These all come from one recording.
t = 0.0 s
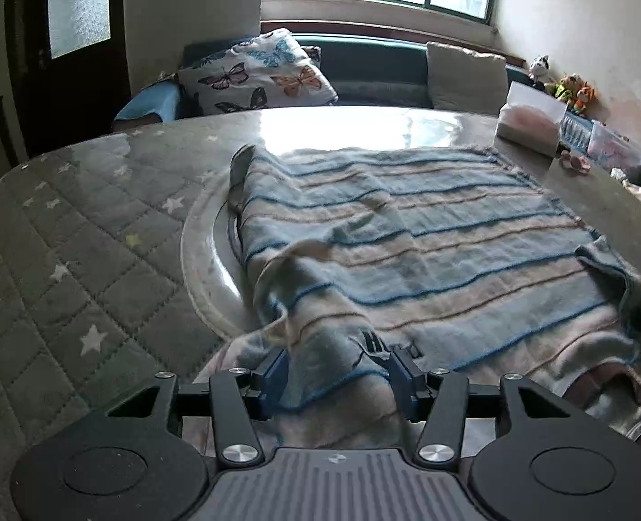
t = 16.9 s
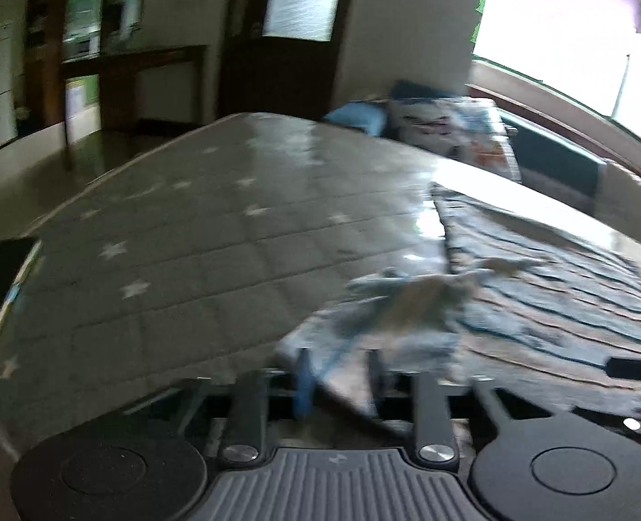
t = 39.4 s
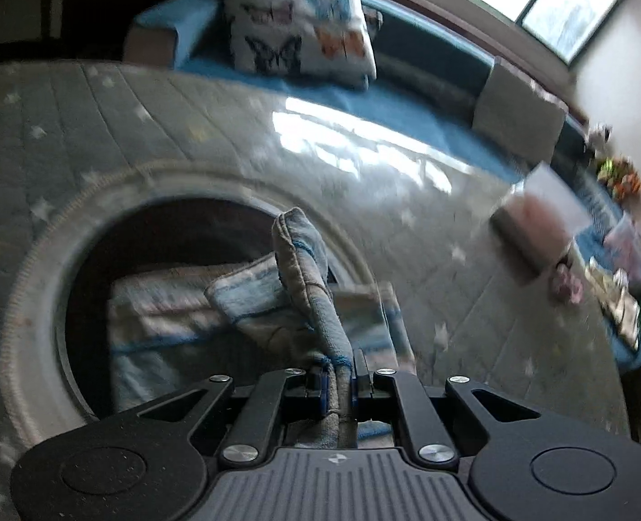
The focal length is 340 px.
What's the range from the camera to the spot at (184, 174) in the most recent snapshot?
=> 1.0 feet
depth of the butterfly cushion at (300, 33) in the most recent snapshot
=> 3.7 feet
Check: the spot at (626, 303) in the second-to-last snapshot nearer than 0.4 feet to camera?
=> No
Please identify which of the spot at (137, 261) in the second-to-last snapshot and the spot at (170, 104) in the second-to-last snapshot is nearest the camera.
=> The spot at (137, 261) in the second-to-last snapshot
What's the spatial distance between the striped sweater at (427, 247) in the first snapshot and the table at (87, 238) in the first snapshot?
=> 1.0 feet
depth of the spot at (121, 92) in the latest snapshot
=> 1.1 feet
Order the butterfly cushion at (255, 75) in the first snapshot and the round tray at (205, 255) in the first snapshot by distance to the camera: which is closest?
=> The round tray
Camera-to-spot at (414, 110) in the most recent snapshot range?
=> 4.7 feet
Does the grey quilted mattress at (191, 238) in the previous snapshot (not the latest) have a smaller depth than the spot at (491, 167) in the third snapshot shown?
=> Yes
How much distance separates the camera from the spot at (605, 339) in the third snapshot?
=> 1.3 feet
